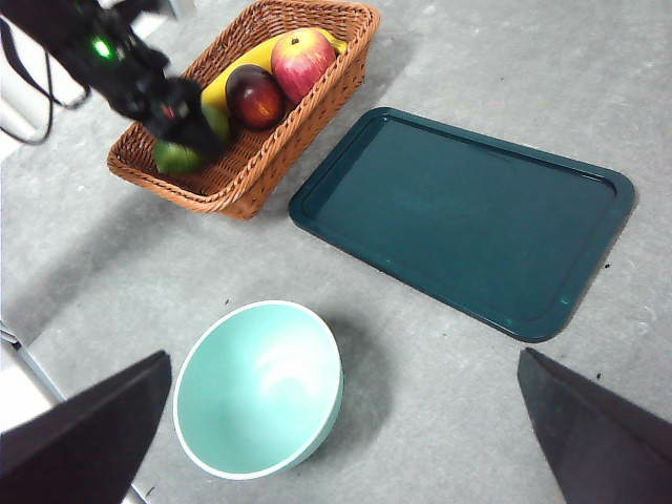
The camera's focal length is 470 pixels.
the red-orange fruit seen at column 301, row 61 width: 7 centimetres.
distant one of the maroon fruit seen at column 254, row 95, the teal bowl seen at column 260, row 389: The maroon fruit.
